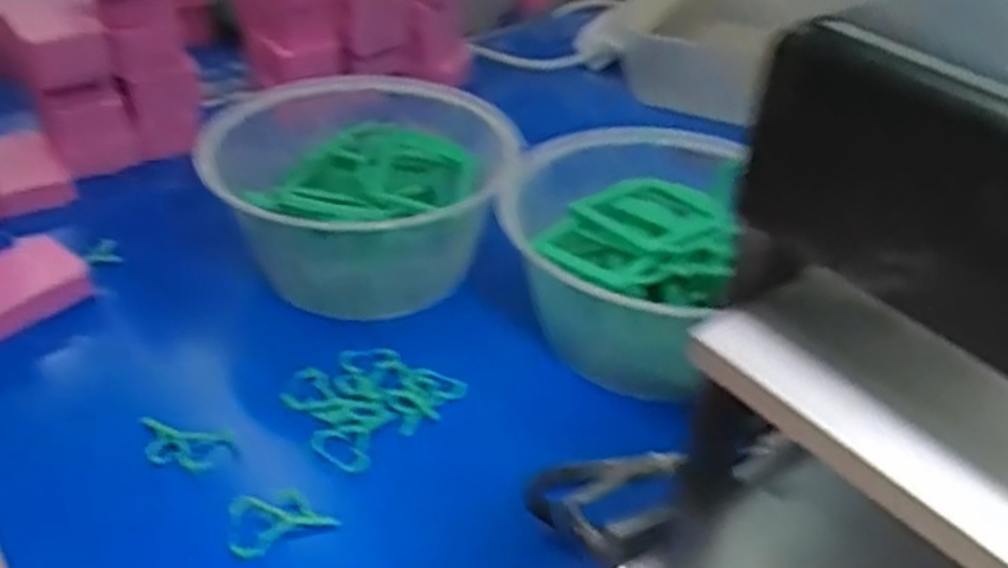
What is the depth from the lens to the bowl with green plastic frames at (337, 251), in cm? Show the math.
Edge pixels: (192, 152), (520, 149)
Real size across the line of sight ~ 18.4 cm
Size in the image = sqrt((520 - 192)**2 + (152 - 149)**2) = 328 px
Focal length ~ 910 px
Depth = focal length * real size / size in the image = 910 * 18.4 / 328 = 51.0 cm
